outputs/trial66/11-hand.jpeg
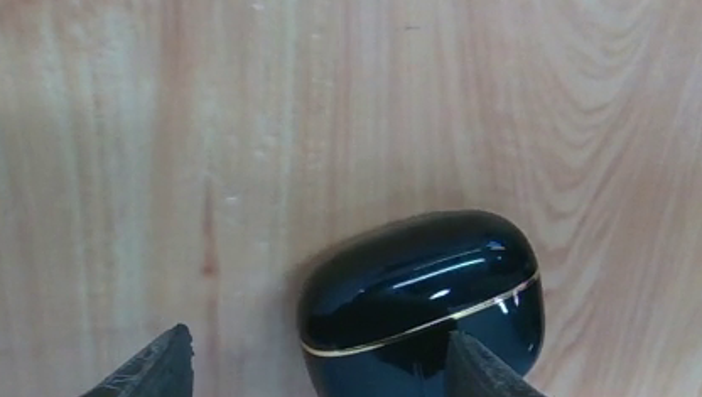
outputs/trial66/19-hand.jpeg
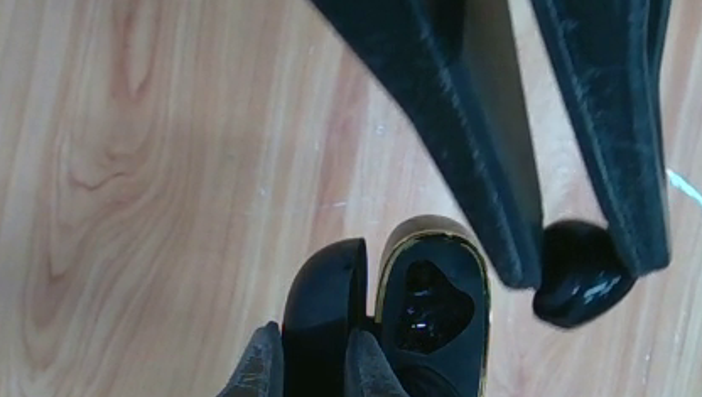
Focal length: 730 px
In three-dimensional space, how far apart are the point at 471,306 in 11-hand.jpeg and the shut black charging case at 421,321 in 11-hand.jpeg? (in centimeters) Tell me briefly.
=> Approximately 1.1cm.
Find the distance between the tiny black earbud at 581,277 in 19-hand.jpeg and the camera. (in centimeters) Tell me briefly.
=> Depth: 11.0cm.
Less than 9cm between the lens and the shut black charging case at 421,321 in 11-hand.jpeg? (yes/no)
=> No.
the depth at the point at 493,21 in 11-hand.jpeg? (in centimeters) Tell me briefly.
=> 15.4cm, roughly.
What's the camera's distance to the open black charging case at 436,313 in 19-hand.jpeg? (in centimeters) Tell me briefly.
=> I'd say 14.5cm.
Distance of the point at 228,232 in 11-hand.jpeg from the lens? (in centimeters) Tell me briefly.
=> It's about 15.3cm away.
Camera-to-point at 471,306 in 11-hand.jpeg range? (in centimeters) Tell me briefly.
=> Roughly 15.0cm.
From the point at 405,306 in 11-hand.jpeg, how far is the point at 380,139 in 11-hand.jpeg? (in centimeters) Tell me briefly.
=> Just about 3.6cm.
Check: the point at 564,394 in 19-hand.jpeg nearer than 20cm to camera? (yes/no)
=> No.
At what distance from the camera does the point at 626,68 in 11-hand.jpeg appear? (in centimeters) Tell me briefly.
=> It's about 16.7cm away.
